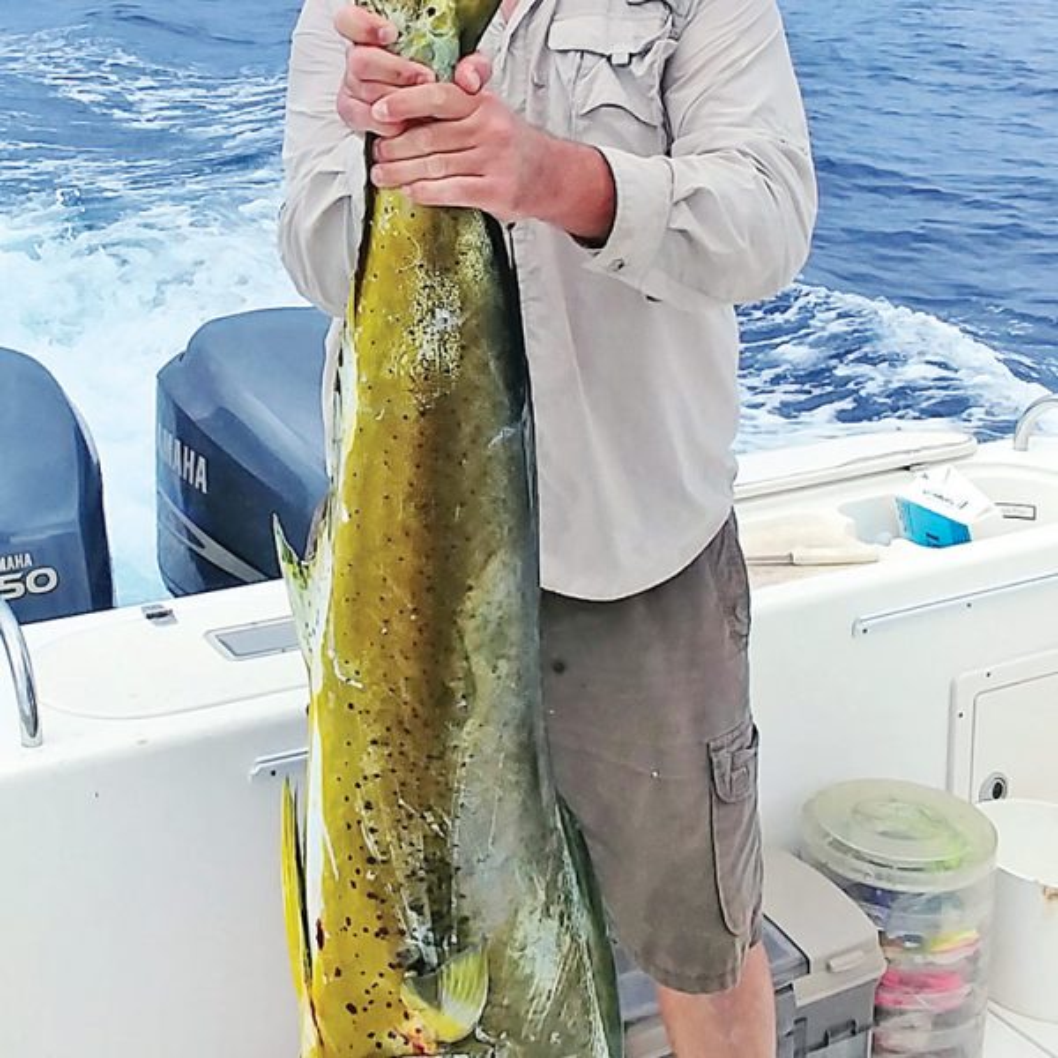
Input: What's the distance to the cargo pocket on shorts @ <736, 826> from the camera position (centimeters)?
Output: 290 cm.
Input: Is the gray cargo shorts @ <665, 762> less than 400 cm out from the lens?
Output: Yes.
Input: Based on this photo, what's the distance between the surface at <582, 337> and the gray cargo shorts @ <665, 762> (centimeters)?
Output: 49 cm.
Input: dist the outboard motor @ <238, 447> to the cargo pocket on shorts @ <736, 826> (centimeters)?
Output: 187 cm.
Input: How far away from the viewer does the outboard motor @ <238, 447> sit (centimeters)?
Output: 455 cm.
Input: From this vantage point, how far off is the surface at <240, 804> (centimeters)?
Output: 318 cm.
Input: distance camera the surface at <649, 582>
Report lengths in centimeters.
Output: 277 cm.
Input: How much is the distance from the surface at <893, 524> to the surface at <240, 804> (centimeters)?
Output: 141 cm.
